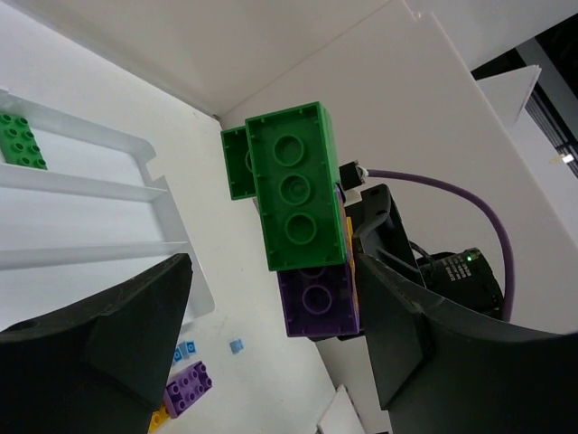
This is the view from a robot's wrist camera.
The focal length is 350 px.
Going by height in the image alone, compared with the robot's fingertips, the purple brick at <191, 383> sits lower.
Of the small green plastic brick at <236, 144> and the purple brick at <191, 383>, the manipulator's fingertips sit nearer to the small green plastic brick.
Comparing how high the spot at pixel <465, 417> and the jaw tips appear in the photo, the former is lower.
